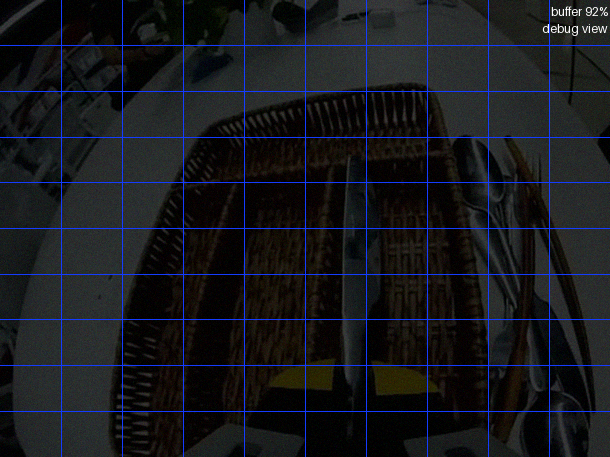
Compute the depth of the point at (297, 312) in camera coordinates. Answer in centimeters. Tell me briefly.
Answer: 19.8 cm.
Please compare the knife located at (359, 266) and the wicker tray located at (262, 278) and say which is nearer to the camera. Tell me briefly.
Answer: Closer: the knife
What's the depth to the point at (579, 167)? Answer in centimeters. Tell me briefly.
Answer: Depth: 16.8 cm.
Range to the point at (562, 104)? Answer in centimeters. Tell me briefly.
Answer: Its depth is about 21.1 cm.
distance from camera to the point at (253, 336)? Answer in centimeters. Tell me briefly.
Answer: It's about 20.0 cm away.
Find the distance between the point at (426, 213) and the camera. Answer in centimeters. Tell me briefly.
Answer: That's 20.1 cm.
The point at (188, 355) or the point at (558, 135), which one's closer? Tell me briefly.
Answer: The point at (188, 355) is closer to the camera.
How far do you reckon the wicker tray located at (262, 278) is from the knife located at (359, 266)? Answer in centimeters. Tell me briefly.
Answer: Roughly 11.1 cm in a straight line.
